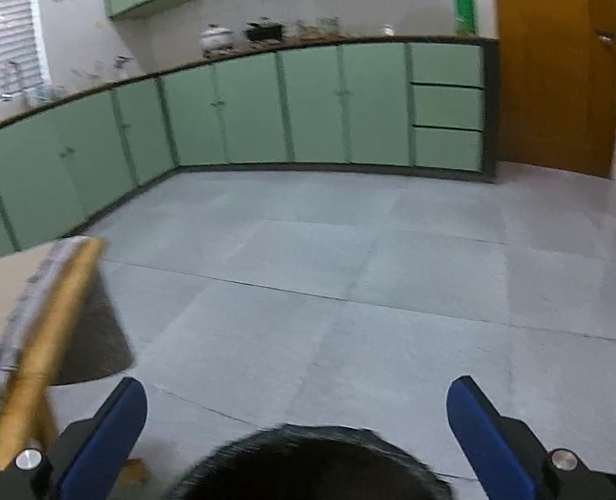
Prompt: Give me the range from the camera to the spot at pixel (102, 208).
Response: roughly 202.7 centimeters

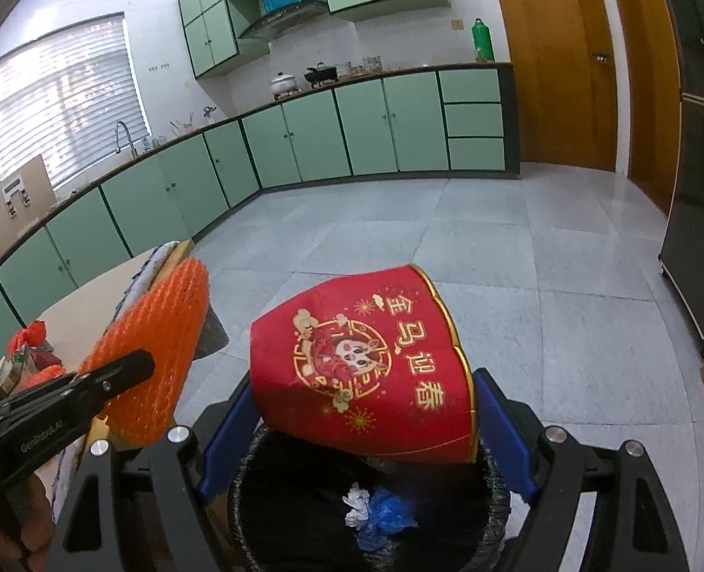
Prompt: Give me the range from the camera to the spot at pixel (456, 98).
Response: roughly 151.4 centimeters

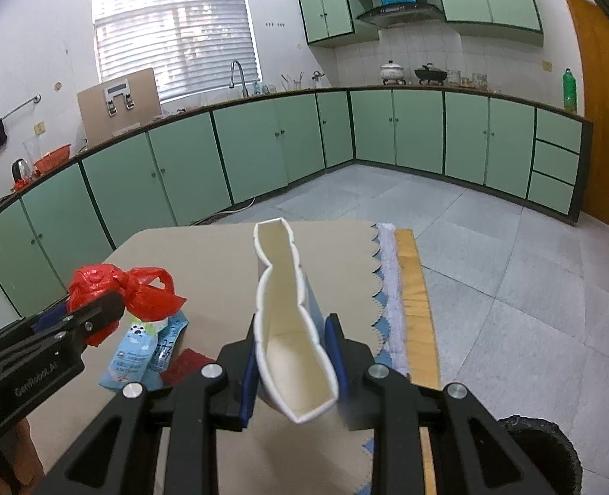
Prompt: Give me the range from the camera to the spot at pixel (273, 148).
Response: roughly 184.3 centimeters

